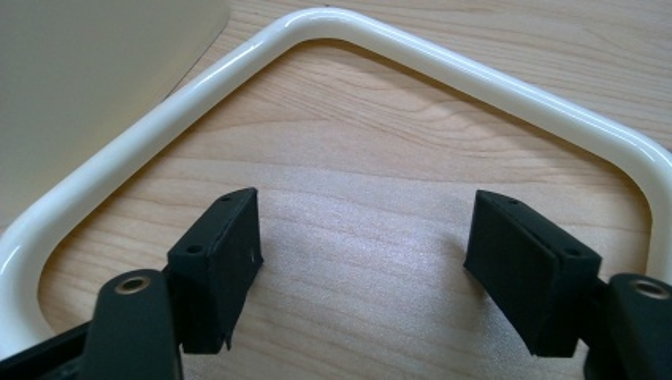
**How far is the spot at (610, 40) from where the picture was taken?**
0.160 metres

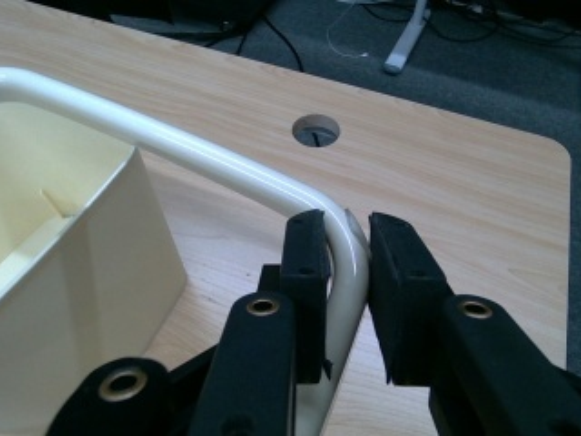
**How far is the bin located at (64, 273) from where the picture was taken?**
0.181 metres

